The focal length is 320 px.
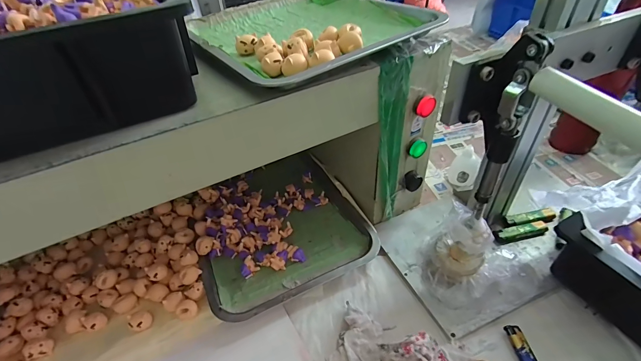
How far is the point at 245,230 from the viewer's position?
1.682ft

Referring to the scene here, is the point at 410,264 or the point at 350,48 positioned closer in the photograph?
the point at 350,48

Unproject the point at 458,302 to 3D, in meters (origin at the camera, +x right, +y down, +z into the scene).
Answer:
(0.181, 0.160, 0.416)

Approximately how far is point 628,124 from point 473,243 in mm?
197

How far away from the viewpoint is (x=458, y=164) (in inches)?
23.01

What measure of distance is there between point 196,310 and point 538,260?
19.17 inches

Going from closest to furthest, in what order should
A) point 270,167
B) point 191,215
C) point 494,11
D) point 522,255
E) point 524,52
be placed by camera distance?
point 524,52, point 522,255, point 191,215, point 270,167, point 494,11

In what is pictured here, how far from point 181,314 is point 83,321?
134mm

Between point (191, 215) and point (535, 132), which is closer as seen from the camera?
point (535, 132)

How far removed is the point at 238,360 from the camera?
1.275 ft

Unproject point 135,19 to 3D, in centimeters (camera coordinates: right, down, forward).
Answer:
(-14.7, -12.7, 24.9)

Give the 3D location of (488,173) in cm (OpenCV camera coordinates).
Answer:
(17.0, -0.7, 32.9)

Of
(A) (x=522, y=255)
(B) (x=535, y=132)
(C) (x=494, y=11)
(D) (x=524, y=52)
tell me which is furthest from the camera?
(C) (x=494, y=11)

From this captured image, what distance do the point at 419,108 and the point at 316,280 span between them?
0.881 feet

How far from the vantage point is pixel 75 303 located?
43.3 cm

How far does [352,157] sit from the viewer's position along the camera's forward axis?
0.575m

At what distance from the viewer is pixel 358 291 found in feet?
1.491

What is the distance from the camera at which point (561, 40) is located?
1.034ft

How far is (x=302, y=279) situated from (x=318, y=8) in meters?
0.440

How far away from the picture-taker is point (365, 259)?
1.519ft

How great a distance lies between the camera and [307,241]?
0.514 metres

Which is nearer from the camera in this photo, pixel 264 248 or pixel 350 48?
pixel 350 48

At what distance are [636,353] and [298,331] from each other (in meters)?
0.395
